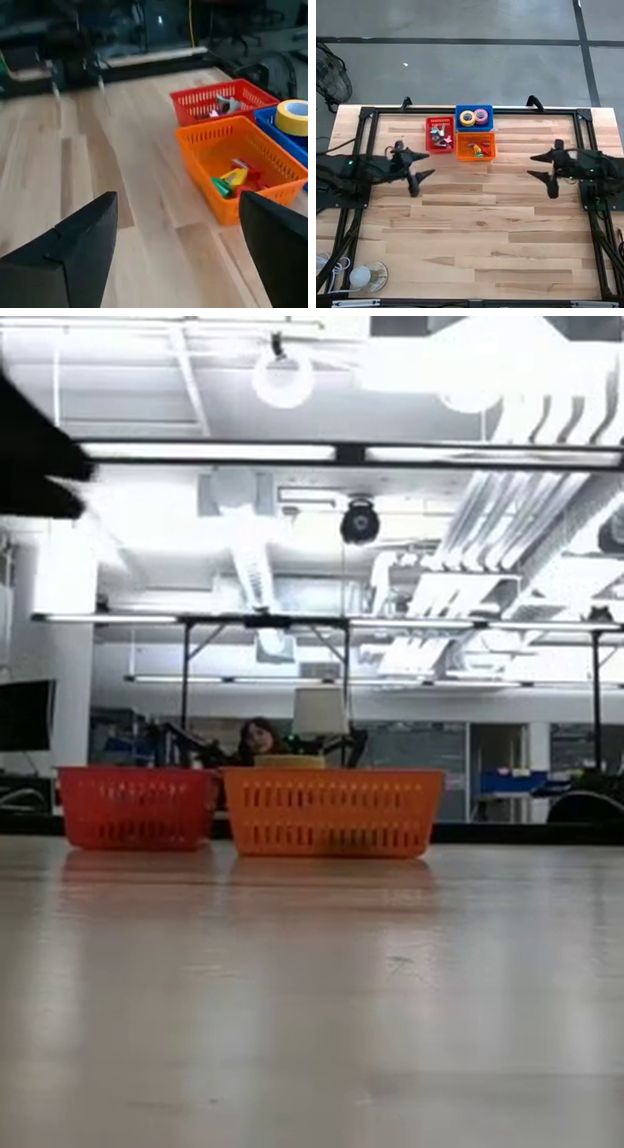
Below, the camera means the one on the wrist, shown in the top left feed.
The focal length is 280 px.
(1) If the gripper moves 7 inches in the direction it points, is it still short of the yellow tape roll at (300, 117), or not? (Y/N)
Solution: Y.
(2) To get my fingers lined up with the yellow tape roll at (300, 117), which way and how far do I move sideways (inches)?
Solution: 7.1 inches right.
